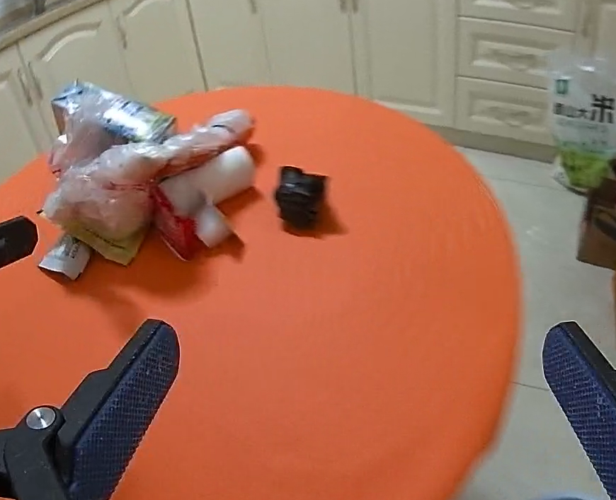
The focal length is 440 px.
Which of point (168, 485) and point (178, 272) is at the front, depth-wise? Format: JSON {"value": "point (168, 485)"}
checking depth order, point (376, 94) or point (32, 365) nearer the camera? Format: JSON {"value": "point (32, 365)"}
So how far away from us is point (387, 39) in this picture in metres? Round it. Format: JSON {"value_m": 1.41}
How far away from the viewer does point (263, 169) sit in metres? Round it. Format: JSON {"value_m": 0.37}
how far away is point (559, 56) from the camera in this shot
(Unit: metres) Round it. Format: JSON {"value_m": 1.12}
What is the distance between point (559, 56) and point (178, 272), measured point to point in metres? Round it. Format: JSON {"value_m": 1.36}
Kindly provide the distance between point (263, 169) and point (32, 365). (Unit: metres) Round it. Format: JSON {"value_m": 0.25}
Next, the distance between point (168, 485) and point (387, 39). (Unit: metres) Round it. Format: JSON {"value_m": 1.54}
